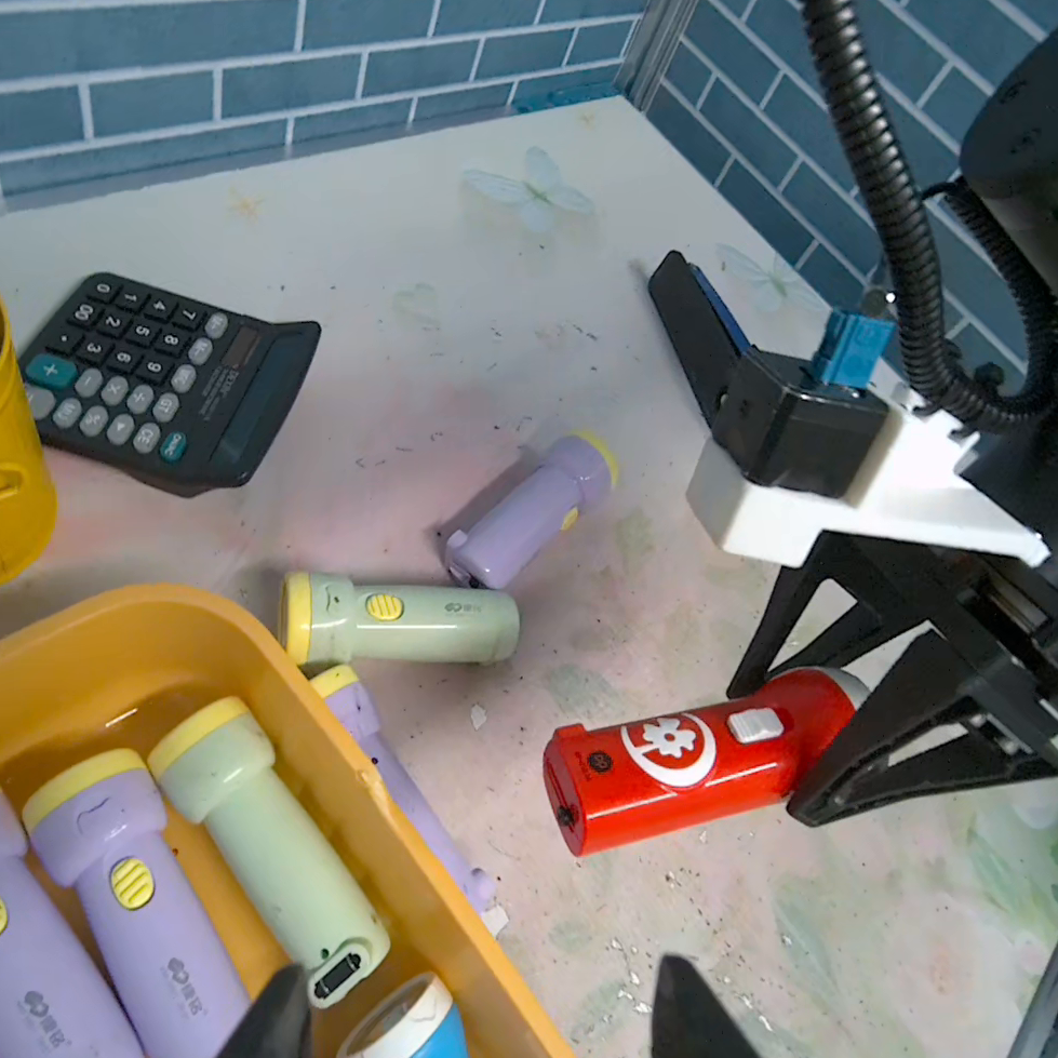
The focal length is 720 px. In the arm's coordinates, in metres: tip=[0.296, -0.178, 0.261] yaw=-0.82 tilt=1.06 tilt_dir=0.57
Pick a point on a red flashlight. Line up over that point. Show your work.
Red flashlight: pixel (669, 762)
Where the gripper would land: (298, 1021)
Gap right in the image ~ 0.094 m
Gap up in the image ~ 0.063 m
Image right, in the arm's axes = (cos(yaw), sin(yaw)) = (cos(-0.82), sin(-0.82)) = (0.682, -0.731)
Image up, in the arm's axes = (-sin(yaw), cos(yaw)) = (0.731, 0.682)
Move = gap right * image right + gap up * image up = 0.094 * (0.682, -0.731) + 0.063 * (0.731, 0.682) = (0.110, -0.026) m
Target = tip + move = (0.296, -0.178) + (0.110, -0.026) = (0.406, -0.204) m
Distance to move = sqrt(0.110**2 + (-0.026)**2) = 0.113 m
Lined up already (within 0.02 m)? 0.113 >= 0.02, so no
